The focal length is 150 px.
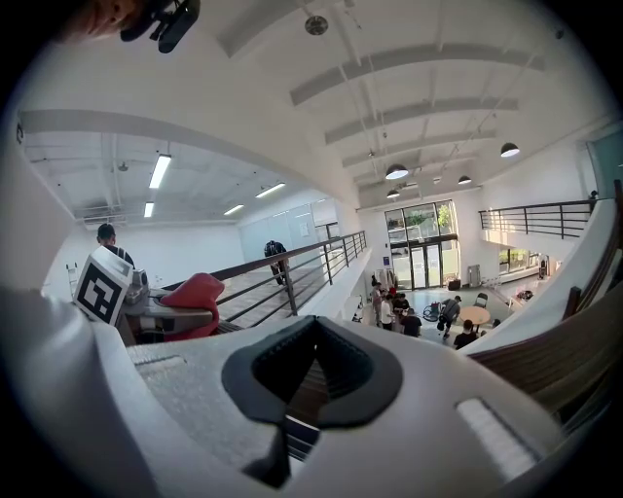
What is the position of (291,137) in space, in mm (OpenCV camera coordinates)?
(-390, -1683, 1971)

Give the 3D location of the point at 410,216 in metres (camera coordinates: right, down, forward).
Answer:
(4.510, -1.404, 6.316)

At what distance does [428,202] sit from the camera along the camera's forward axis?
5.825 meters

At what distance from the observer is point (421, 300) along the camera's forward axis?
5533mm

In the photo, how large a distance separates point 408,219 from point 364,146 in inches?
169.74

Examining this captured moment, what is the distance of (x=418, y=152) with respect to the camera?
3.999 m

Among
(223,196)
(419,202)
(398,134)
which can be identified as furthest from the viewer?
(419,202)

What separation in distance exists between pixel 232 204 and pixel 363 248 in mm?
6263

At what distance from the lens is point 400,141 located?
348.4 centimetres

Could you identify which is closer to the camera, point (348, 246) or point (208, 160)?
point (208, 160)

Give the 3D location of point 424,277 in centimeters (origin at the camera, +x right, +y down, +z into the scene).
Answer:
(540.7, 161.2, 629.0)

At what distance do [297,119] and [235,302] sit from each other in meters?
3.959

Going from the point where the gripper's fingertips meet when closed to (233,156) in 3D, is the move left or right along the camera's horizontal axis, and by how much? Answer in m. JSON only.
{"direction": "left", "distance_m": 0.853}

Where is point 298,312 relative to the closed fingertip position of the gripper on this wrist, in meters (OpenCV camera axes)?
(-0.231, 0.826, 1.702)

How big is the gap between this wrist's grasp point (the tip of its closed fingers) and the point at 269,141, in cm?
201.9

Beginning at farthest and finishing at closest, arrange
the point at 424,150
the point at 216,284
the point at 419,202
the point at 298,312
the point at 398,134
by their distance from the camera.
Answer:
the point at 419,202 → the point at 424,150 → the point at 398,134 → the point at 298,312 → the point at 216,284

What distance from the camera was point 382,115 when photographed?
2471mm

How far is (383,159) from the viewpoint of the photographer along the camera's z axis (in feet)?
14.593

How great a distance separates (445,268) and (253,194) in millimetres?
9447

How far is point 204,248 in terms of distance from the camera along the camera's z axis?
5.148m

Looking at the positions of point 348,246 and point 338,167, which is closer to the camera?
point 338,167

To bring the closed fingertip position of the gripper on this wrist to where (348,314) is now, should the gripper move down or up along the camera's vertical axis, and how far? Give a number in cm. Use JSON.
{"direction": "down", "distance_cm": 170.0}

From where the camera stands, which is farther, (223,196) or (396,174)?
(223,196)

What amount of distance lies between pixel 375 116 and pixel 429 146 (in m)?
2.182

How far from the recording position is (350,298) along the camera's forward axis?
4.253 m

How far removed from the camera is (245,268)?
123.3 centimetres

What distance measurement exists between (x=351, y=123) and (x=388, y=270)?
6.238 meters
